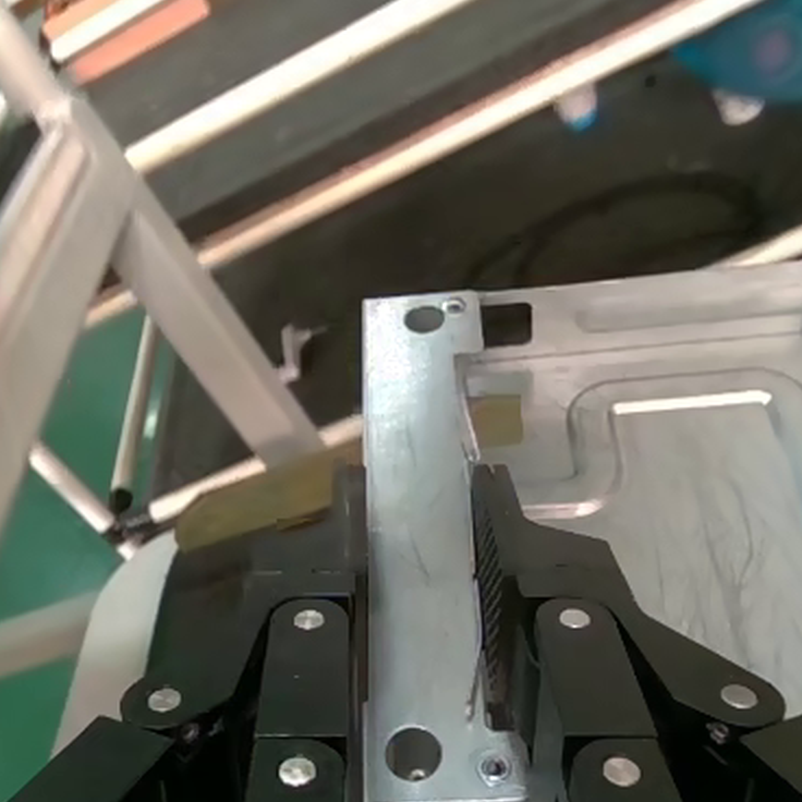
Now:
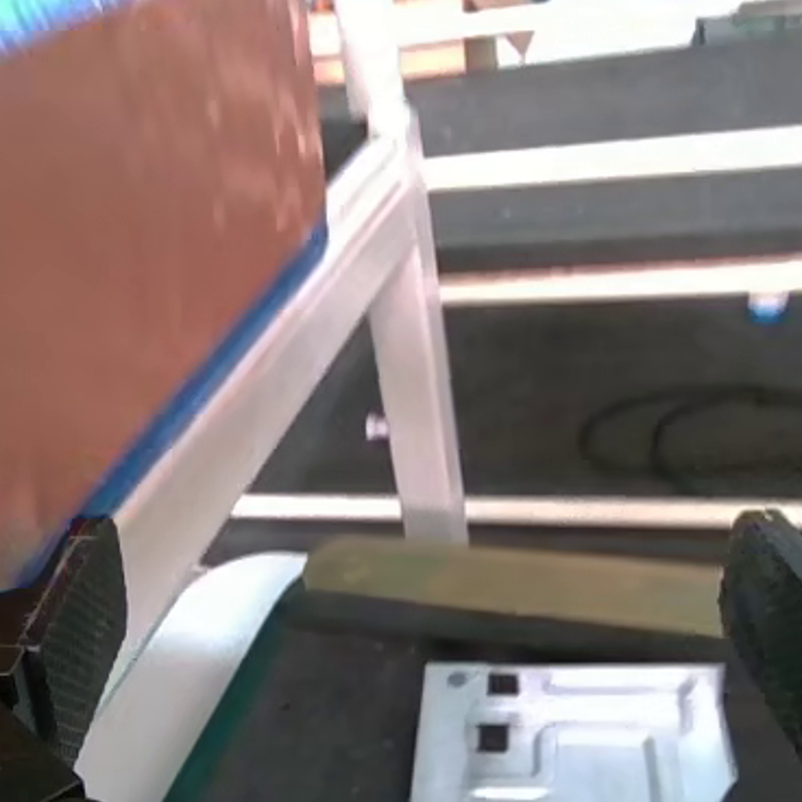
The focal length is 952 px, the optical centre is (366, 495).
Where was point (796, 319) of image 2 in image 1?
[609, 113]
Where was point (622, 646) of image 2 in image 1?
hidden
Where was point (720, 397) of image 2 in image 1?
[565, 218]
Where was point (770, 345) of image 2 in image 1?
[595, 148]
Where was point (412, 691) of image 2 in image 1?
hidden
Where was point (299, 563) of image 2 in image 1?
[172, 537]
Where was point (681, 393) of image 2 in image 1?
[529, 229]
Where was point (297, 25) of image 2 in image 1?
out of view
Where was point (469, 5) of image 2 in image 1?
out of view
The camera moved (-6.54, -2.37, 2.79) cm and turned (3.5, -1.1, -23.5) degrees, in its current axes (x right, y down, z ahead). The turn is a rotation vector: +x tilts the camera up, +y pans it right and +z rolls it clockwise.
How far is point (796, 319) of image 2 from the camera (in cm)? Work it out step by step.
In image 1: (609, 113)
Lens distortion: small
Corrected for the turn = (609, 113) rotated by (-3.5, 1.1, 23.5) degrees = (743, 305)
Parallax in x = 743 - 796 = -53 px
Pixels from centre = 743 - 366 = 377 px
Depth = (focal length × move right - pixels from centre × move ahead) / parallax = (952 × (-6.54) - 377 × 2.79) / (-53) = (-6226.08 - 1051.83) / (-53) = -7277.91 / (-53) = 137.3 cm
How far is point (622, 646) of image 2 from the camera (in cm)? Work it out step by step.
In image 1: hidden, so can't triangulate
Depth by eye ≈ 40.8 cm
